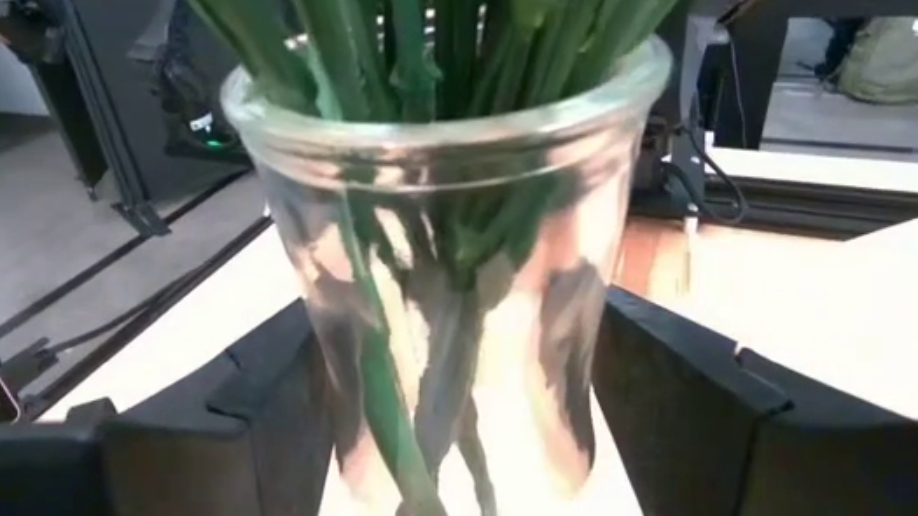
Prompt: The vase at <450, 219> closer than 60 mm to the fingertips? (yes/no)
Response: yes

